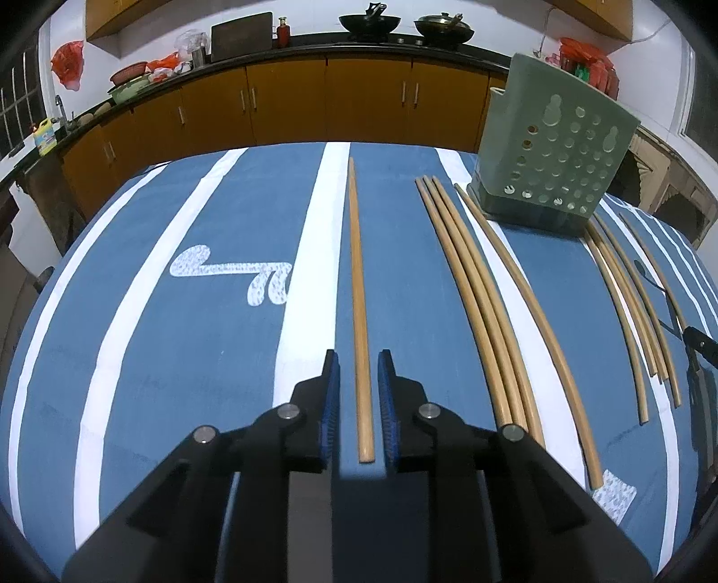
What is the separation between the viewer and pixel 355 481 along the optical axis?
0.317 feet

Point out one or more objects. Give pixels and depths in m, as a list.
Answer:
- perforated holder [552,152]: 0.153 m
- worktop [179,358]: 0.128 m

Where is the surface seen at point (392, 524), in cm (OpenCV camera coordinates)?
(1.4, 9.6, 8.4)

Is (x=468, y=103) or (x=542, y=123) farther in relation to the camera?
(x=468, y=103)

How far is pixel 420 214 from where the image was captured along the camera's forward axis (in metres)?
0.212

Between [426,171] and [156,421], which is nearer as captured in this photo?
[156,421]

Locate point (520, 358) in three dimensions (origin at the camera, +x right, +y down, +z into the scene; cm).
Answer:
(9.0, 3.6, 13.1)

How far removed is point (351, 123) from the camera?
1.168 meters

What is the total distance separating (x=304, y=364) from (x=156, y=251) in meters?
0.167

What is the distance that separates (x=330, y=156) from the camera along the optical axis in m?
0.278

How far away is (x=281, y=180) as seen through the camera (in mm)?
243

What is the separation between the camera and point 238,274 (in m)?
0.168

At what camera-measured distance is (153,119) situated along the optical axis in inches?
38.88

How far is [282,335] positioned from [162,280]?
0.110 m

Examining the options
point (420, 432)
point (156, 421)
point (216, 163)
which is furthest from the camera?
point (216, 163)

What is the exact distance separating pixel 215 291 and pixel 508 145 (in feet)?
0.750

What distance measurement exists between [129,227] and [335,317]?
0.245 m

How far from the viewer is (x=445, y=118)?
1.116 metres
